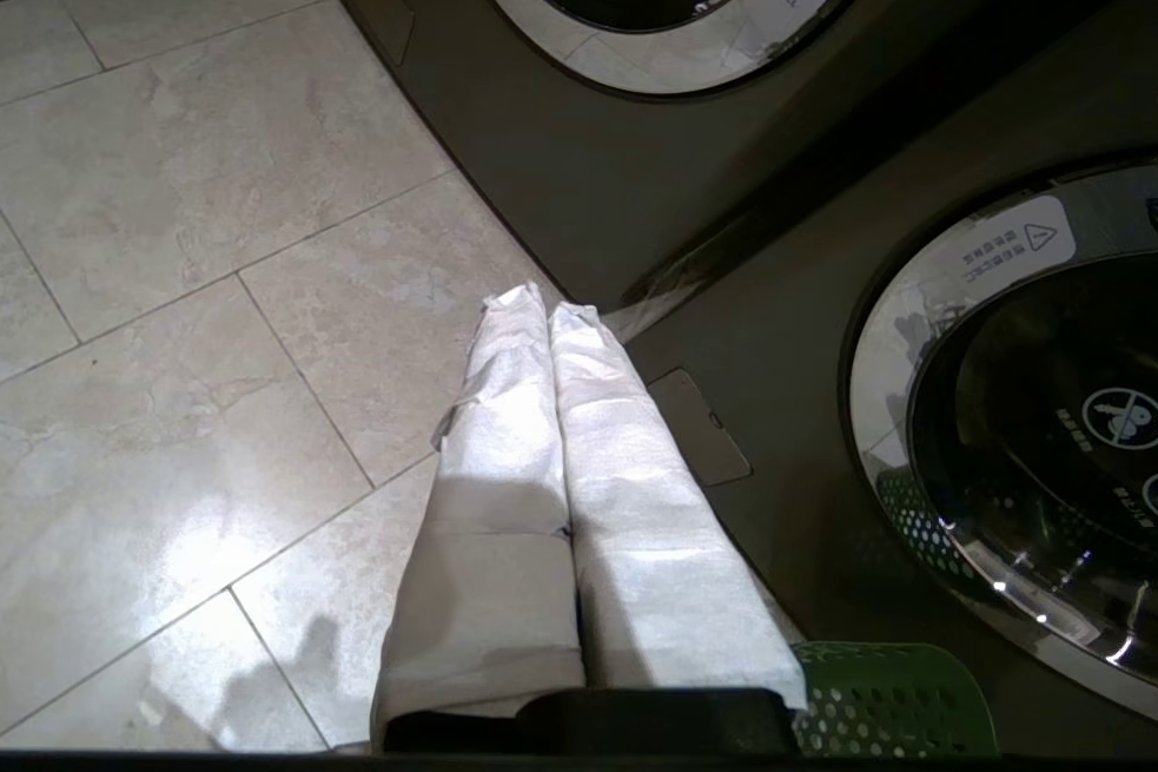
(1) Quick check: width of the white sticker seen at [1017, 243]?
[a] 0.06 m [b] 0.03 m
Solution: a
(2) Which one is less deep in the scene, the white sticker seen at [1017, 243] or the laundry basket seen at [895, 697]?
[a] the white sticker [b] the laundry basket
Solution: a
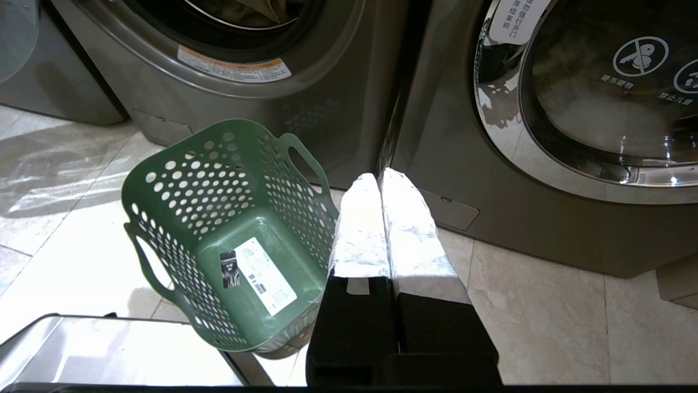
(3) Which one is less deep in the scene, the laundry basket or the small white tag seen at [507, 26]?
[a] the small white tag [b] the laundry basket
Solution: a
